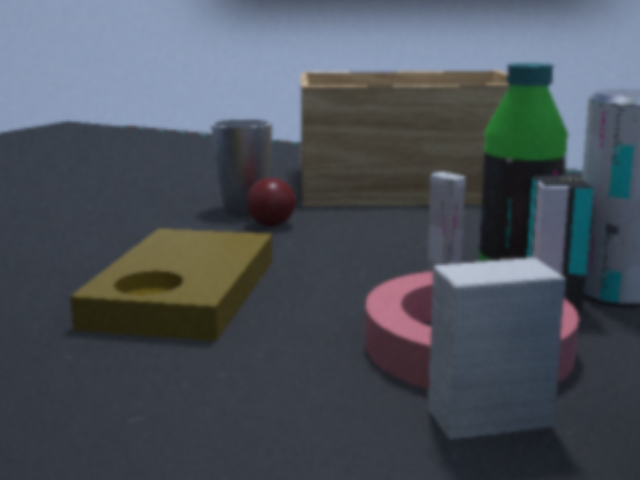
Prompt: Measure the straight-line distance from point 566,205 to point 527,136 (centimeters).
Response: 6 centimeters

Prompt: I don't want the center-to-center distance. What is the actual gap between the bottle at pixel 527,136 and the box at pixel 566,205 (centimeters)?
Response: 2 centimeters

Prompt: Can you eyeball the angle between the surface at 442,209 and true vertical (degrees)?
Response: 0°

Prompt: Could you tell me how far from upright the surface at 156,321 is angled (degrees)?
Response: 0°

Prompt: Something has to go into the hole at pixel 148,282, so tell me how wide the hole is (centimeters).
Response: 4 centimeters

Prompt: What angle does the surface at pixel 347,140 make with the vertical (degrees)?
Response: 0°

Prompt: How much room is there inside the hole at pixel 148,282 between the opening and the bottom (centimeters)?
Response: 1 centimeter

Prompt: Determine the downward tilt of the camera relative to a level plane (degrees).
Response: 18°

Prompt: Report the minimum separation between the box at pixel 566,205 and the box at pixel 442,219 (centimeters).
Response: 4 centimeters

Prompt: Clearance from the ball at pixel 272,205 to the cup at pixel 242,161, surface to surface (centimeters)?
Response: 1 centimeter

